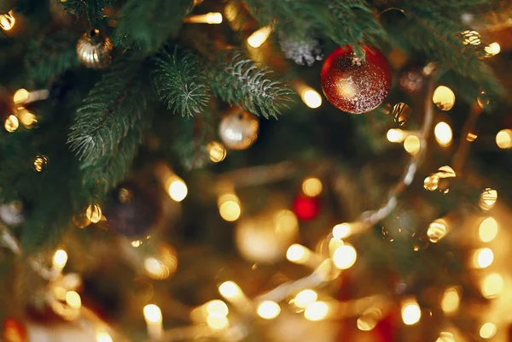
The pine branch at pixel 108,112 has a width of 4.6cm.
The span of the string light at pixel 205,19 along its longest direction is 3.4cm.
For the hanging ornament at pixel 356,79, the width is 5.8cm.
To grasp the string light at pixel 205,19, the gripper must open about 0.9cm.
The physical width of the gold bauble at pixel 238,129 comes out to 4.2cm.
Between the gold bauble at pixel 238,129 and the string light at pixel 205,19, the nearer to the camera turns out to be the string light.
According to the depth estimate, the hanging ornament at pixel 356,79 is 49.2cm from the camera.
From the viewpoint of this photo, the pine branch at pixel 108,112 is 48.3cm away.
